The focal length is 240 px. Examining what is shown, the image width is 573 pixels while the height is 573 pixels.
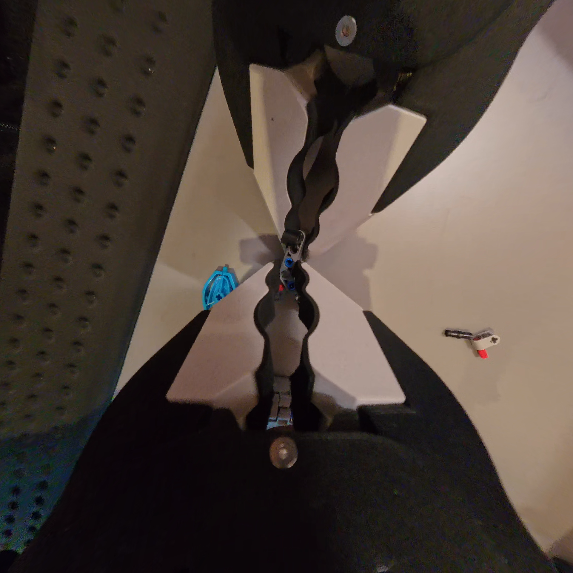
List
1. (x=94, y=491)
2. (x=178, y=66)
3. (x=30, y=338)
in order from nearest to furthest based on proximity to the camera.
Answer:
(x=94, y=491), (x=178, y=66), (x=30, y=338)

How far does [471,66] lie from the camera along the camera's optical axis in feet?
0.22

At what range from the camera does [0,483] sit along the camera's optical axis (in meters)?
0.22

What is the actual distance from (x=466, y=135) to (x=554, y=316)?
0.553 ft

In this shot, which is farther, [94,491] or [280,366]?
[280,366]

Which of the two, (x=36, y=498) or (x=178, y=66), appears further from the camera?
(x=36, y=498)

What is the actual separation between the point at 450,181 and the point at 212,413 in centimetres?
18.3

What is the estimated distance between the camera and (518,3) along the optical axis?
2.19 inches

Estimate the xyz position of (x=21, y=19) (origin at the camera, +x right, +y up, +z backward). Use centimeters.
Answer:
(-16.0, 16.1, -14.5)

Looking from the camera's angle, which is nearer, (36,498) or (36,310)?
(36,310)

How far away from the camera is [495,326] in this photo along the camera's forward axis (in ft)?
0.56

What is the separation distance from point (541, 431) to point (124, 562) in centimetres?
27.4

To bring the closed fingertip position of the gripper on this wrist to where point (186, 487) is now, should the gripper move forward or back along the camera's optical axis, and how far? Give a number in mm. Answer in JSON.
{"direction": "back", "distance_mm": 108}

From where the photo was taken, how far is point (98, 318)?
178 millimetres

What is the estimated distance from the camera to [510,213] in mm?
154

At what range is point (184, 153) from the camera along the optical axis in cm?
16.1

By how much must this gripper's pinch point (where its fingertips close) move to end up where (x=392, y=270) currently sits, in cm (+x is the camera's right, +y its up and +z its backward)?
(7.4, -0.4, -1.7)

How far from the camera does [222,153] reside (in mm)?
162

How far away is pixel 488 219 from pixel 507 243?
21mm

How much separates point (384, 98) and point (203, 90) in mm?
124

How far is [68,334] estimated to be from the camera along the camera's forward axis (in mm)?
182

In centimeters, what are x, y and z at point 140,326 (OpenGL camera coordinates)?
(-12.0, -3.3, -19.8)

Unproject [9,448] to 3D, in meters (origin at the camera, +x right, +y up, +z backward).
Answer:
(-0.245, -0.143, -0.213)

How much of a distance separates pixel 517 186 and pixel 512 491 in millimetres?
241

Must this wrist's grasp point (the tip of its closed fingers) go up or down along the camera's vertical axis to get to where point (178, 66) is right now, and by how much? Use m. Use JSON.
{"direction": "up", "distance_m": 0.112}

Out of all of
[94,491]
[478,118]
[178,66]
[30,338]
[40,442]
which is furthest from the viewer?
[40,442]

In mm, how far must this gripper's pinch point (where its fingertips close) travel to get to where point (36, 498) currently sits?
325
